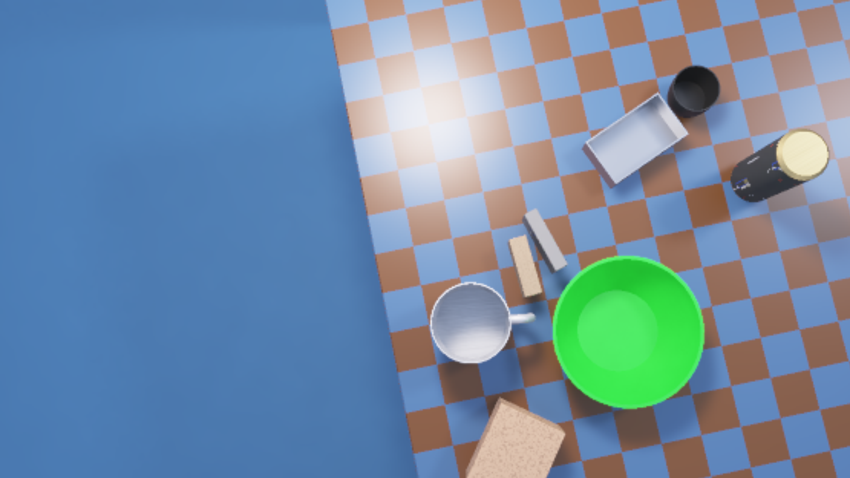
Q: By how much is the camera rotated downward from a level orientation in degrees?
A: Around 82 degrees.
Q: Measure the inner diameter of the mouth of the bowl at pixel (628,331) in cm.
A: Around 15.6 centimetres.
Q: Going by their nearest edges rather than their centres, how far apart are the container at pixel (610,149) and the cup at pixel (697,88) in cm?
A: Around 0.8 centimetres.
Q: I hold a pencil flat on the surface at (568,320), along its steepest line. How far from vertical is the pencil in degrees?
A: Around 36 degrees.
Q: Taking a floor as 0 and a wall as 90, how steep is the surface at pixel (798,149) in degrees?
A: Around 0 degrees.
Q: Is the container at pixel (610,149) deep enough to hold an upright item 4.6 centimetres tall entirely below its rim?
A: No.
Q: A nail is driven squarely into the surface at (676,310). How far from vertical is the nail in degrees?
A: Around 58 degrees.
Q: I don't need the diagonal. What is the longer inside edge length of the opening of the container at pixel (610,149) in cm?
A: Around 10.0 centimetres.
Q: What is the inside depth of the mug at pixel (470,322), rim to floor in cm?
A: Around 7.9 centimetres.
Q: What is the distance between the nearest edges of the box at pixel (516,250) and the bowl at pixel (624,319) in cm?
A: Around 2.2 centimetres.
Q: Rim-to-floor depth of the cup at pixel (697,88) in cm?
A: Around 3.8 centimetres.
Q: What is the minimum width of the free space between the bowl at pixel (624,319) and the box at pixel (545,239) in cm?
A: Around 1.7 centimetres.
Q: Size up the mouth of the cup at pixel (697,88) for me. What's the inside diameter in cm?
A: Around 5.2 centimetres.
